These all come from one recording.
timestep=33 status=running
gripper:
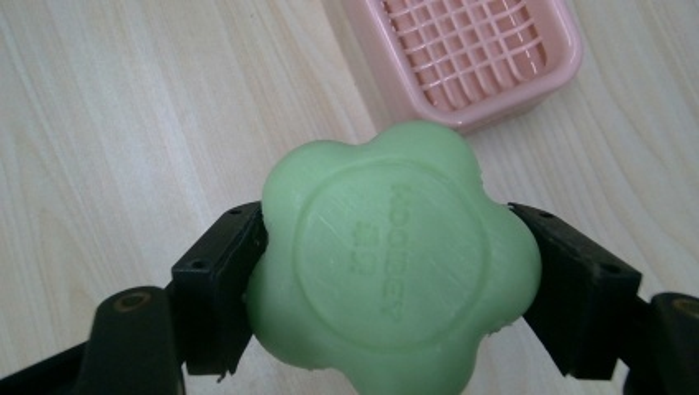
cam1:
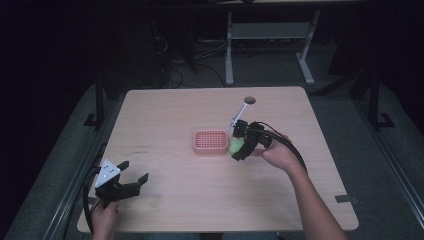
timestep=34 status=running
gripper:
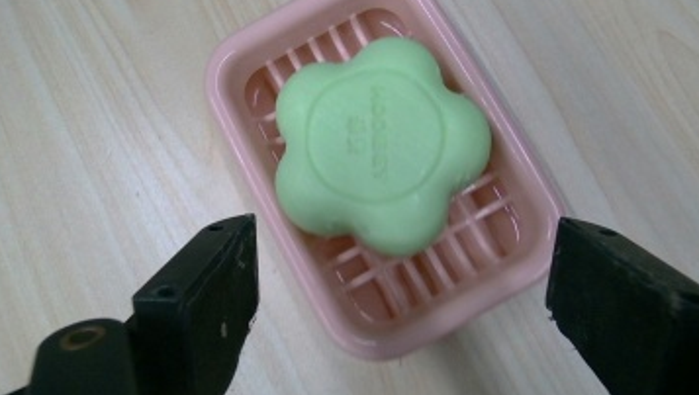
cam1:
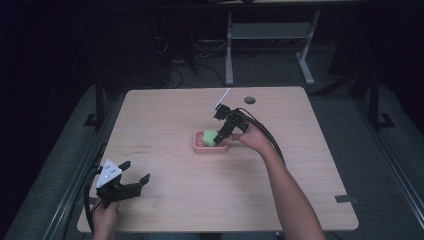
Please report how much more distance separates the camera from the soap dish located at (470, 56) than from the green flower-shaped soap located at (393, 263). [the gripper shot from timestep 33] approximately 10.7 centimetres
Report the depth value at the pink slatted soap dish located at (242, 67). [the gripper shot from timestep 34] approximately 15.2 centimetres
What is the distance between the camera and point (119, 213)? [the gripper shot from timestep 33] approximately 18.3 centimetres
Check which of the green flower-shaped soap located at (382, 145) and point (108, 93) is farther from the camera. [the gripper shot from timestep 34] point (108, 93)
